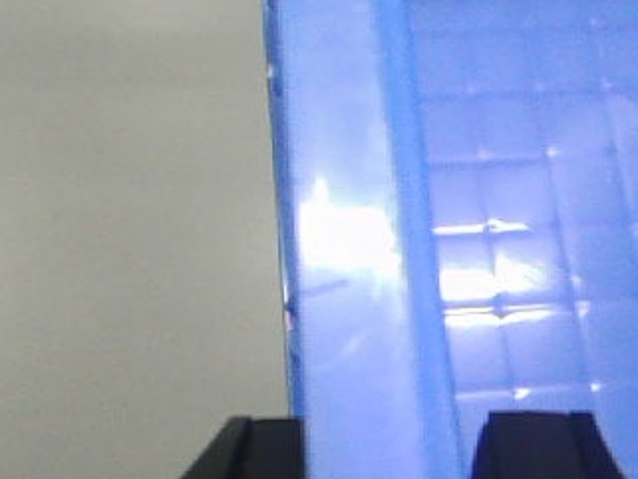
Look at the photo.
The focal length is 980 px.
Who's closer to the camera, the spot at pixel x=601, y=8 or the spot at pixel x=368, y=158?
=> The spot at pixel x=368, y=158 sits closer.
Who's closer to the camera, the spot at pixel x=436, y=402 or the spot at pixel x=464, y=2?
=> The spot at pixel x=436, y=402 sits closer.
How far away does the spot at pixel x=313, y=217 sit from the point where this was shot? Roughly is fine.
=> Looks like 120 mm.
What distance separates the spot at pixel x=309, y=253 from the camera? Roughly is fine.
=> 118 mm.
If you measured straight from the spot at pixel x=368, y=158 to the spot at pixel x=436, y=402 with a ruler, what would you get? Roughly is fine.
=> Around 33 mm, point to point.
